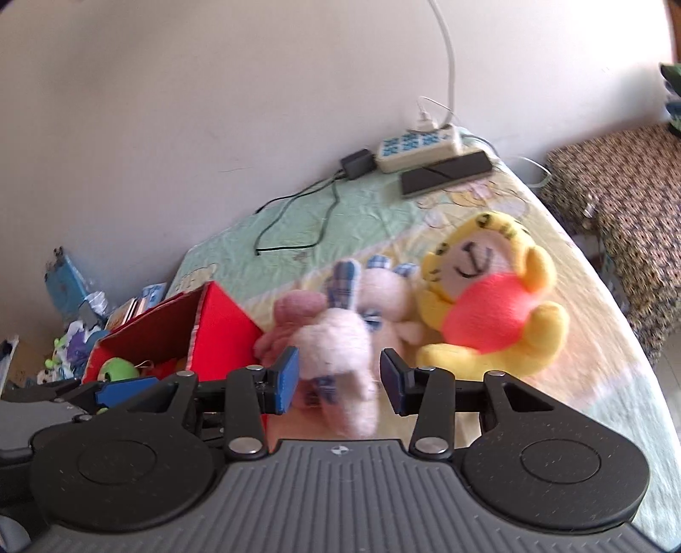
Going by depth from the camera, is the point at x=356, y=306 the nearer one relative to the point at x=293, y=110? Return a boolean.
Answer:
true
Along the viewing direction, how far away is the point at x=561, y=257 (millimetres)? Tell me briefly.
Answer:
About 304 mm.
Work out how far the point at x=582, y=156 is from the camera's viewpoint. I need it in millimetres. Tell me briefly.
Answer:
558 mm, roughly.
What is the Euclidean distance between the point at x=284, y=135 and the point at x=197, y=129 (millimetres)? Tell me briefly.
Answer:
202 mm or so.
